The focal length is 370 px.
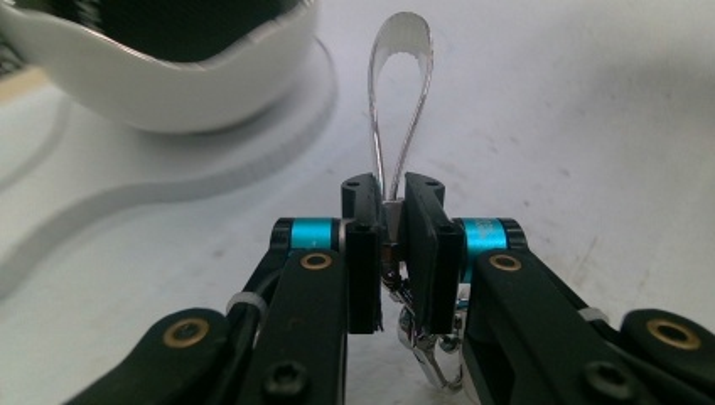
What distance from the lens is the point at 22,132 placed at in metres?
0.209

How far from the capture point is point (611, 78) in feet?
0.779

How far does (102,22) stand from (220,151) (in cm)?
7.1

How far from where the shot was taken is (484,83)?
0.784 ft

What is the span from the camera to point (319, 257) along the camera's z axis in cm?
7.7

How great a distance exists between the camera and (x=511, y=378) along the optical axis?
6.8 cm

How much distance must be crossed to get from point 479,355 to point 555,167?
15.3 centimetres

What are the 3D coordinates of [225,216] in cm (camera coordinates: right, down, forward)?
(-6.6, 0.7, 18.3)

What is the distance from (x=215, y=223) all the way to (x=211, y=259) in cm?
2.0

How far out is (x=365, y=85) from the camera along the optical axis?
0.793ft

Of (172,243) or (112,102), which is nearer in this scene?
(112,102)

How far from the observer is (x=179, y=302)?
158mm

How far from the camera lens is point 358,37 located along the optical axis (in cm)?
27.6

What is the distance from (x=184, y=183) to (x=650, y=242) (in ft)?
0.733

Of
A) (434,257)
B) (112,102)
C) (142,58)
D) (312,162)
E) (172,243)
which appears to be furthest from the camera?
(312,162)

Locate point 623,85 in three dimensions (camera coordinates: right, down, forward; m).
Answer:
(0.171, -0.076, 0.233)

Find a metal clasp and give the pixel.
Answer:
[424,358]
